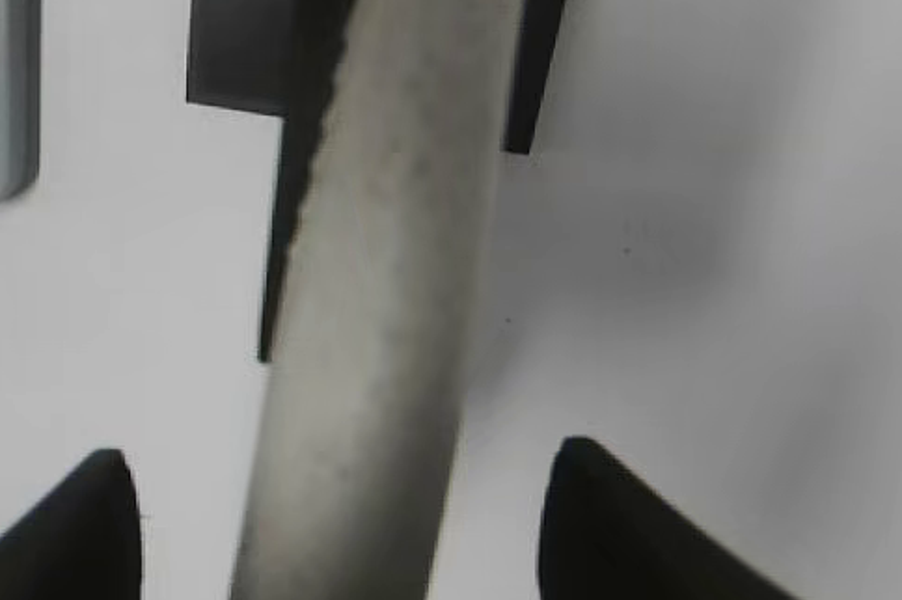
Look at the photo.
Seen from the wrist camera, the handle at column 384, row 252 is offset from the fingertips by 0.3 cm right.
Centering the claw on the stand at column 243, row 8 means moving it 1.9 cm left and 5.5 cm up.
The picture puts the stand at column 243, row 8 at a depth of 19.2 cm.
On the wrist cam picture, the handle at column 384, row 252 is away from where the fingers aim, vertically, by 4.8 cm up.
